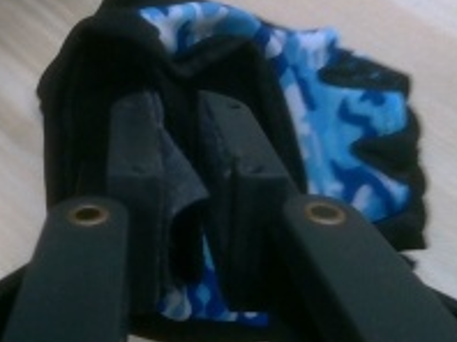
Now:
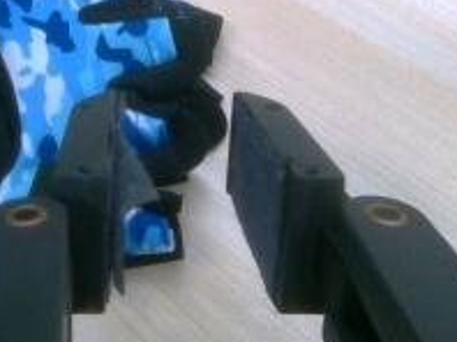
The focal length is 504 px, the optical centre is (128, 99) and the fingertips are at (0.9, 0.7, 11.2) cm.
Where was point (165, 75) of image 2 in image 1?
[397, 143]
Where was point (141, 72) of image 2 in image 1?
[377, 138]
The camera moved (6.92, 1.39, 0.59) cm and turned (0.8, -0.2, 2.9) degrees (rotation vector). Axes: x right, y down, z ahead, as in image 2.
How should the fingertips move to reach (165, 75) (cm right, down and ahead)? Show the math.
Match in image 1: (397, 143)
Lens distortion: small
Without the rotation = (397, 143) rotated by (-0.8, 0.2, -2.9) degrees = (402, 136)
Disparity in x = 402 - 165 = 237 px
Pixels from centre = 402 - 128 = 274 px
Depth = (focal length * move right - pixels from centre * move ahead) / disparity = (504 * 6.92 - 274 * 0.59) / 237 = (3487.68 - 161.66) / 237 = 3326.02 / 237 = 14.0 cm
Right of the camera = (x - centre x) * depth / focal length = (165 - 128) * 14.0 / 504 = 1.0 cm
Down from the camera = (y - centre y) * depth / focal length = (75 - 99) * 14.0 / 504 = -0.7 cm
From the fingertips = (right, down, depth) - fingertips = (1.0, -0.7, 14.0) - (0.9, 0.7, 11.2) = (0.1, -1.4, 2.8) cm
Between the fingers? no
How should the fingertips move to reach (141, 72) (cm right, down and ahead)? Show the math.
Match in image 1: (377, 138)
Lens distortion: small
Without the rotation = (377, 138) rotated by (-0.8, 0.2, -2.9) degrees = (381, 132)
Disparity in x = 381 - 141 = 240 px
Pixels from centre = 381 - 128 = 253 px
Depth = (focal length * move right - pixels from centre * move ahead) / disparity = (504 * 6.92 - 253 * 0.59) / 240 = (3487.68 - 149.27) / 240 = 3338.41 / 240 = 13.9 cm
Right of the camera = (x - centre x) * depth / focal length = (141 - 128) * 13.9 / 504 = 0.4 cm
Down from the camera = (y - centre y) * depth / focal length = (72 - 99) * 13.9 / 504 = -0.7 cm
From the fingertips = (right, down, depth) - fingertips = (0.4, -0.7, 13.9) - (0.9, 0.7, 11.2) = (-0.5, -1.4, 2.7) cm
Between the fingers? no
